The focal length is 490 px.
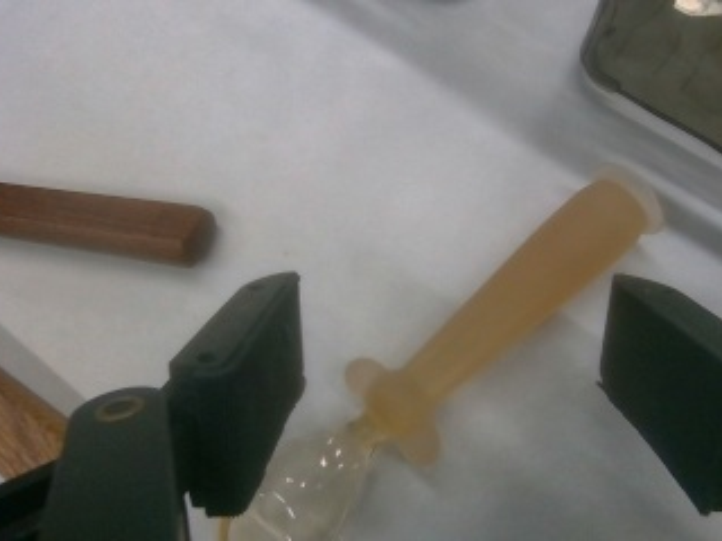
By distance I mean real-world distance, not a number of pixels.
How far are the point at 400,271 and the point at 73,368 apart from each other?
90 mm

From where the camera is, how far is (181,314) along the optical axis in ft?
0.440

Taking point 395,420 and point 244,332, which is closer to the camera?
point 244,332

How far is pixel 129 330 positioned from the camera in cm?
13.6

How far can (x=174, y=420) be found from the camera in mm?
68

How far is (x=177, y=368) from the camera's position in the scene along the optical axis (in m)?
0.068

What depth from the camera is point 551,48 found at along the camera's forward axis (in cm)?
13.4

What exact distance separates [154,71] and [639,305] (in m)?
0.148

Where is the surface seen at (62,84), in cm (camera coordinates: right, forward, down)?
(-9.1, 15.8, -5.7)

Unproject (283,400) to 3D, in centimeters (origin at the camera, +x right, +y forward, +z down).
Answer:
(-1.3, 8.8, 2.3)

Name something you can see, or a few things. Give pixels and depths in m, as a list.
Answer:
- spoon [517,305]: 0.109 m

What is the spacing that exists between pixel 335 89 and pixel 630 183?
8.6 centimetres

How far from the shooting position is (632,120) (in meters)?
0.125

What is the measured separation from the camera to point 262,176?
140 mm

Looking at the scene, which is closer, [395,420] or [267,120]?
[395,420]

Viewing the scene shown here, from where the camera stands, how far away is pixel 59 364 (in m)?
0.137

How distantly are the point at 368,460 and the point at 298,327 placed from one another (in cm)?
4.2

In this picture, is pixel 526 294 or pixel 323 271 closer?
pixel 526 294
